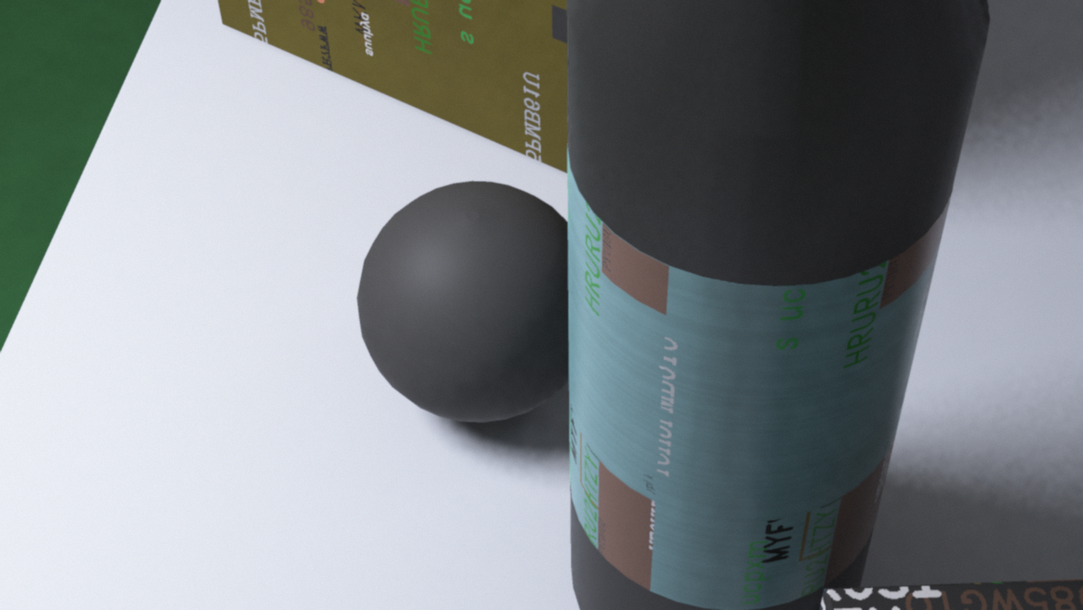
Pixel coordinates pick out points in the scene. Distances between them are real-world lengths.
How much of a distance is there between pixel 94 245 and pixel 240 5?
0.366 ft

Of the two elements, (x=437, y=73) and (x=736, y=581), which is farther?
(x=437, y=73)

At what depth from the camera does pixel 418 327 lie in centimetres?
42.5

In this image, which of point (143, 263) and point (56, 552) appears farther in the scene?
point (143, 263)

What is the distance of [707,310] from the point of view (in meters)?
0.306

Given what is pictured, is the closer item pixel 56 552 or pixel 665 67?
pixel 665 67

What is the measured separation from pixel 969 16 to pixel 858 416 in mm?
92

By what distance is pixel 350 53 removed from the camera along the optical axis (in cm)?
56.1

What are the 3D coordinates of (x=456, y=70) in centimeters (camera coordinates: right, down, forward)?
(-2.8, -7.7, 53.5)

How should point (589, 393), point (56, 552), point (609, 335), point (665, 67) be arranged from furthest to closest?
point (56, 552) → point (589, 393) → point (609, 335) → point (665, 67)

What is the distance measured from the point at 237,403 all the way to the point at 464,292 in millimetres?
92

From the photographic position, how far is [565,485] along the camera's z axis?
0.453 m

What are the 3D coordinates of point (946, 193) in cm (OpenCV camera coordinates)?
(7.6, -2.1, 30.6)

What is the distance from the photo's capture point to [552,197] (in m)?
0.530

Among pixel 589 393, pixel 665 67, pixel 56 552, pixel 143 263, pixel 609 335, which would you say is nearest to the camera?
pixel 665 67

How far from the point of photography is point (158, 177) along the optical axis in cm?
54.0

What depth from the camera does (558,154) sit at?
0.533 meters

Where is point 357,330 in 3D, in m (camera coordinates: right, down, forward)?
(-0.056, 0.008, 0.493)

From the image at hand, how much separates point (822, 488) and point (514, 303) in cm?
10.7

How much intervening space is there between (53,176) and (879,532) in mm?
1230

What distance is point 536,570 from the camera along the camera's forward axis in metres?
0.435

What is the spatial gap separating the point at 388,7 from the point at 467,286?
5.83 inches

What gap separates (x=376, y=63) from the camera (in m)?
0.556
